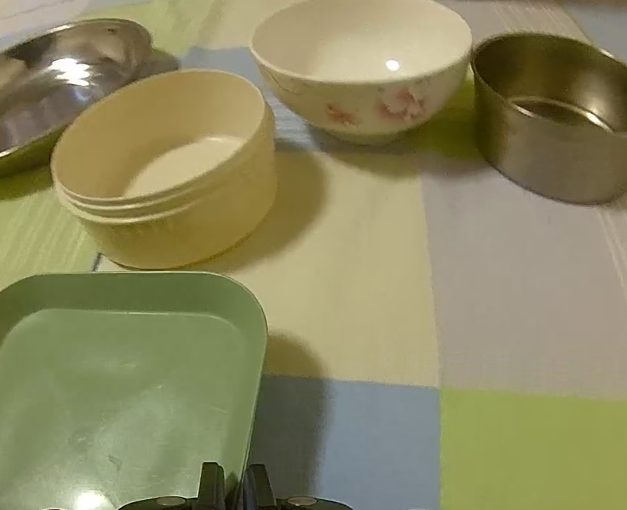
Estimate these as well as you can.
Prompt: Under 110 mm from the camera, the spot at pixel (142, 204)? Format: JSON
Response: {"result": false}

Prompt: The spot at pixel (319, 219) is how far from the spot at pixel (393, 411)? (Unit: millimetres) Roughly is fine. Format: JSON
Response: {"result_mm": 112}

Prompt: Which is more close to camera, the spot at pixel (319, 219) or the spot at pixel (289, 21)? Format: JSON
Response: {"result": "spot at pixel (319, 219)"}

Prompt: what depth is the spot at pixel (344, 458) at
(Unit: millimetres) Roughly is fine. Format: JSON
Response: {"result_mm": 193}

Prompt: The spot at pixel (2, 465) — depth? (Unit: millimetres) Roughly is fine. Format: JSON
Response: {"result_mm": 163}

